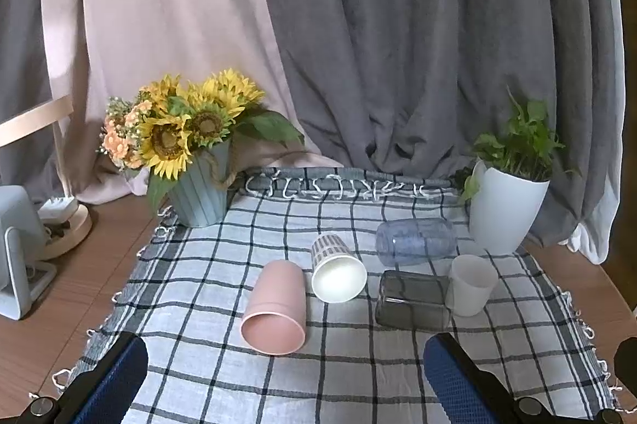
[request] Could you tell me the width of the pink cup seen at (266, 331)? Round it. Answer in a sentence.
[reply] Side to side, the width of the pink cup seen at (266, 331) is about 7 centimetres.
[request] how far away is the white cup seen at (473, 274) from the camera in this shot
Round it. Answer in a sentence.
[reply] The white cup seen at (473, 274) appears at a camera distance of 40 centimetres.
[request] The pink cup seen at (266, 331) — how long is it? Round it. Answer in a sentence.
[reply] The real-world length of the pink cup seen at (266, 331) comes to approximately 12 centimetres.
